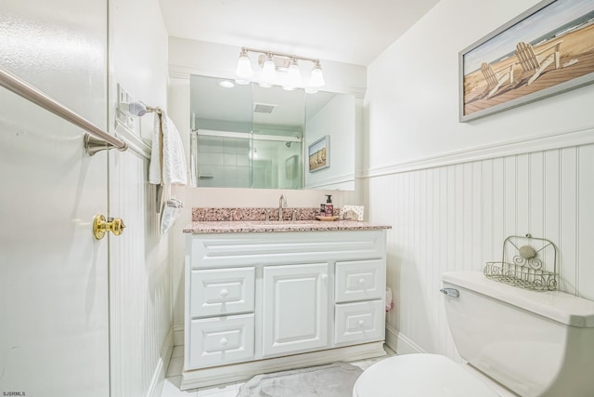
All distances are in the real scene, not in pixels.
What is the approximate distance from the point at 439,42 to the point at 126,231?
6.05 ft

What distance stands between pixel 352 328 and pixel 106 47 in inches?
70.1

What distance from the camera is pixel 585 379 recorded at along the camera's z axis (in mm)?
766

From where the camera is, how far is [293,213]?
212 cm

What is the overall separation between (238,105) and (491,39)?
1523mm

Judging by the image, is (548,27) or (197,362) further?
(197,362)

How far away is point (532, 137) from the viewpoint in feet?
3.55

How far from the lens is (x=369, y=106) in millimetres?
2232

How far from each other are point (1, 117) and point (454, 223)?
1.66 meters

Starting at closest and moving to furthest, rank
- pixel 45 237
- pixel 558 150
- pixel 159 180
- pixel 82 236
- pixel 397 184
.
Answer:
pixel 45 237
pixel 82 236
pixel 558 150
pixel 159 180
pixel 397 184

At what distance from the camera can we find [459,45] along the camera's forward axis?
142cm

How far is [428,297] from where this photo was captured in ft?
5.27

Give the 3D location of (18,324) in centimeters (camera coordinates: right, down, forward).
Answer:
(-44, 20, 43)

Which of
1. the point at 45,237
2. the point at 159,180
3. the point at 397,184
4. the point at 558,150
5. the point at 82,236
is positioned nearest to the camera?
the point at 45,237

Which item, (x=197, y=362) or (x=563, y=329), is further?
(x=197, y=362)

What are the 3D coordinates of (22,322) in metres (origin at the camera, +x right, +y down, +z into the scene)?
(-0.44, 0.20, 0.44)

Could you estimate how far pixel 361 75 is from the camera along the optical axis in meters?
2.27

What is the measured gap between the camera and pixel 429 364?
0.95 metres

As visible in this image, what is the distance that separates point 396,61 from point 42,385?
2250mm

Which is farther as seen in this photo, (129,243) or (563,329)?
(129,243)

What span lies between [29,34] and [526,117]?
60.8 inches

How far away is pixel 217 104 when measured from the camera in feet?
6.47

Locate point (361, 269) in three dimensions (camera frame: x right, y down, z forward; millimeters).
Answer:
(404, 441, 1697)
